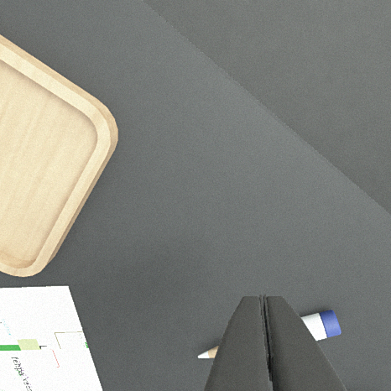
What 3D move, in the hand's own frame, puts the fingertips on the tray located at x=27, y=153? 139 mm to the left, 48 mm up and 74 mm forward
